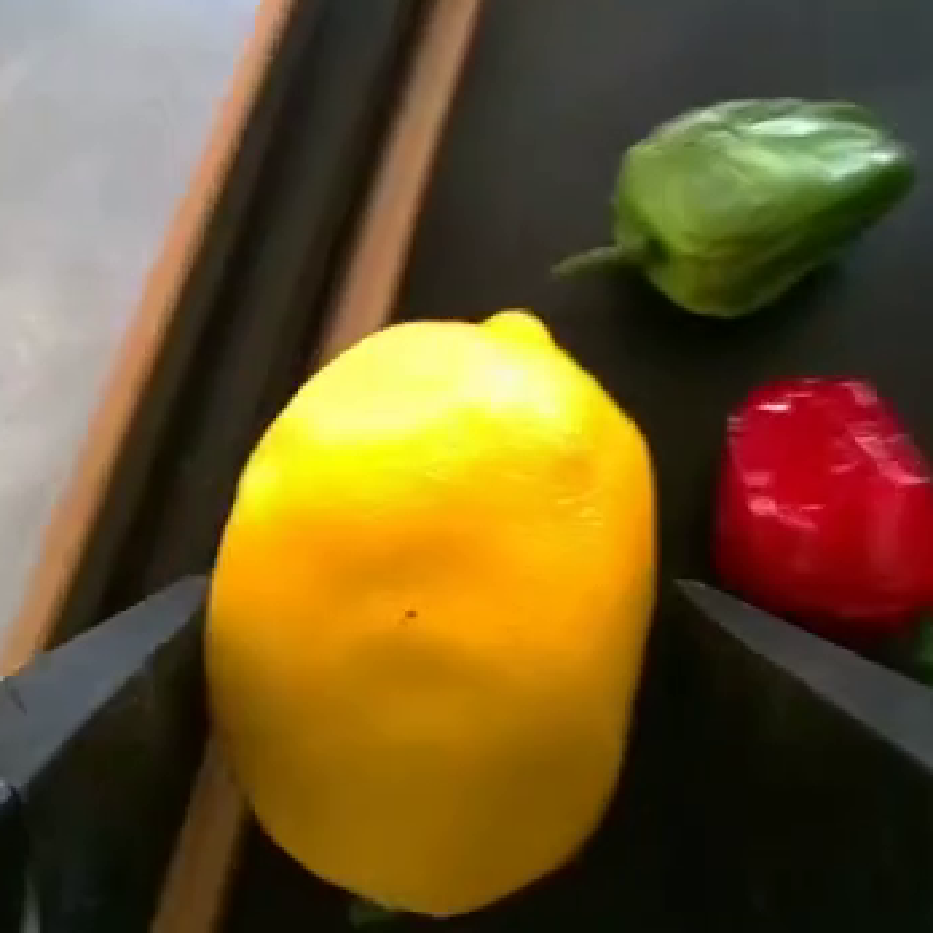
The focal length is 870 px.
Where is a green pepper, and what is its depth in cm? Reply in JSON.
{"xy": [765, 178], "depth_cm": 12.1}
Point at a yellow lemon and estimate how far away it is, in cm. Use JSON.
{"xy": [430, 612], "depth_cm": 8.8}
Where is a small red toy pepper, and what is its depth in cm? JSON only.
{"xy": [835, 529], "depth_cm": 10.5}
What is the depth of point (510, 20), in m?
0.167
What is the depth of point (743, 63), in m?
0.155
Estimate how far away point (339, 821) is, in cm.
9.2
